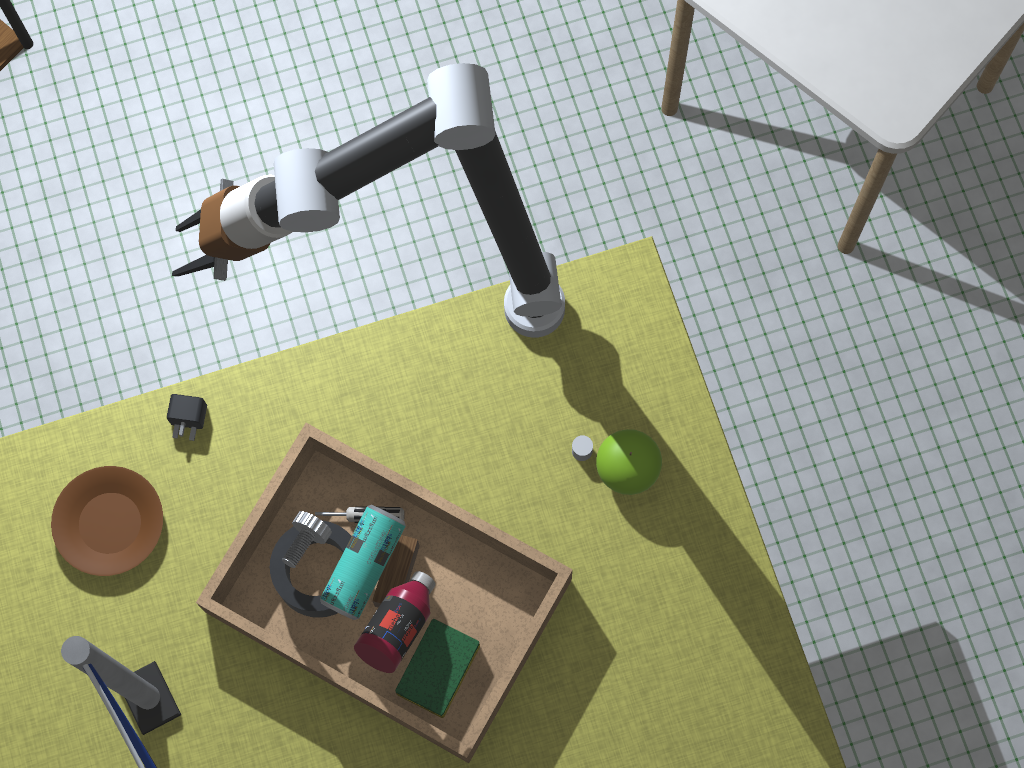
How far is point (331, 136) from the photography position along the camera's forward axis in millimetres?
3330

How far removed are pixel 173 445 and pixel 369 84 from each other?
40.80 inches

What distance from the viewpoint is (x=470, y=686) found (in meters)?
2.43

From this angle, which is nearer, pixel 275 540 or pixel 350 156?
pixel 350 156

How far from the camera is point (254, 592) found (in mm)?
2468

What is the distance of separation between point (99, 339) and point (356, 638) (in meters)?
1.00

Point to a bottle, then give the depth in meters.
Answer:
[396,624], 2.349 meters

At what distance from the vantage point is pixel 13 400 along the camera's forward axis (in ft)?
10.53

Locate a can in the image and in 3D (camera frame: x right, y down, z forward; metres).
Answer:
(362, 562), at (-0.180, 0.215, 2.368)

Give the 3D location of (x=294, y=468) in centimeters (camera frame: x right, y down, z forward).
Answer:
(-27.2, 10.6, 246.0)

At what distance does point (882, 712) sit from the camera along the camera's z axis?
3053 millimetres

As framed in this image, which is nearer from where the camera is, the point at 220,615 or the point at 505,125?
the point at 220,615

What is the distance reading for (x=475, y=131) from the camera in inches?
75.23

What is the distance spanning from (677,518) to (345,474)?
0.43 meters

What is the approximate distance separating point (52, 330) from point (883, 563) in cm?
140.2

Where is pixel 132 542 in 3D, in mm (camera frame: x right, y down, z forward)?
(-480, 200, 2486)

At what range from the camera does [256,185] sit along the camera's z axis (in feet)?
6.58

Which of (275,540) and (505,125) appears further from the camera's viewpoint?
(505,125)

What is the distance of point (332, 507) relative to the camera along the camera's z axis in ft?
8.19
